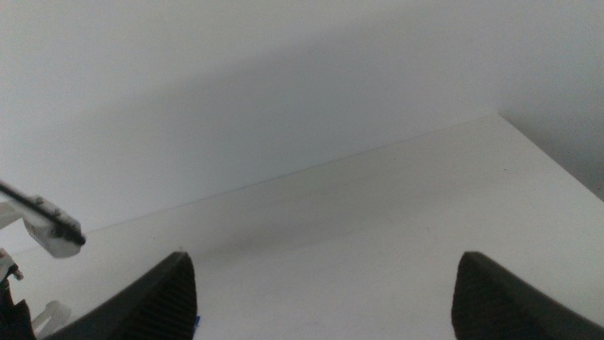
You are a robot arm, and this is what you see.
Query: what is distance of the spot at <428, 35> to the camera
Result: 565 millimeters
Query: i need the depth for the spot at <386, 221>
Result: 476 millimeters
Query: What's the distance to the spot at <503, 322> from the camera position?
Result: 92 millimeters
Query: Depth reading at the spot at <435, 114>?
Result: 619 millimeters
